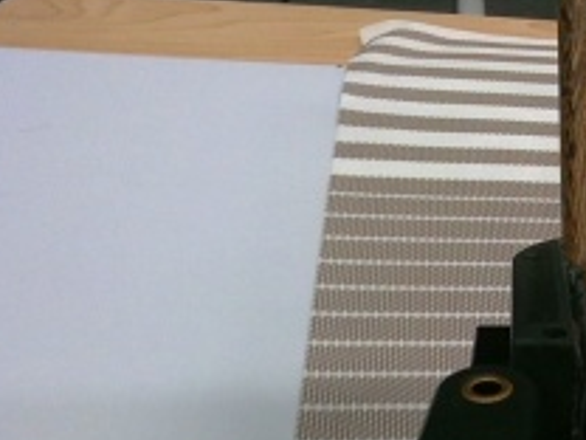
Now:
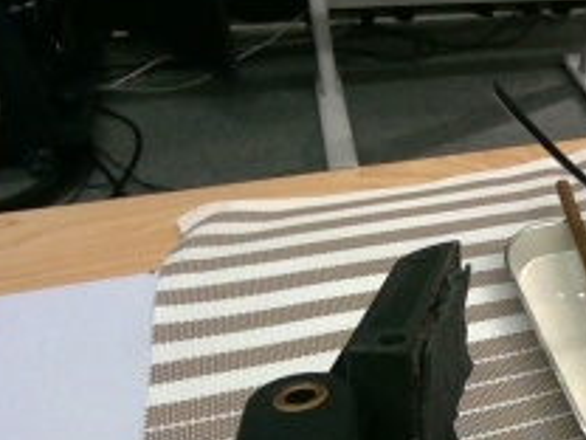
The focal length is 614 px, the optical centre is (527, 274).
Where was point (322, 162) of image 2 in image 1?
hidden
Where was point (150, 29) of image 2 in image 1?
out of view
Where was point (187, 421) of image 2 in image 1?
[365, 193]
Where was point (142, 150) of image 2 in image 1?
hidden
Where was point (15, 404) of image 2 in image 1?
[221, 148]
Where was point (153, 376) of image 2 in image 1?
[337, 150]
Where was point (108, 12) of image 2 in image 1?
out of view
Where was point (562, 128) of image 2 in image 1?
out of view
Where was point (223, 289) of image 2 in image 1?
[403, 92]
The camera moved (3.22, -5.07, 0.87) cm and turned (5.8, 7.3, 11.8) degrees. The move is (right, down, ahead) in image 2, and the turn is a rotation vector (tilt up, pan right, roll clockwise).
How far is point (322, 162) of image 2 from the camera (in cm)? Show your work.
Match in image 1: hidden, so can't triangulate
Estimated depth ≈ 144.7 cm
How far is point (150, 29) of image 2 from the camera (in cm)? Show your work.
Match in image 1: out of view, so can't triangulate
Estimated depth ≈ 159.6 cm
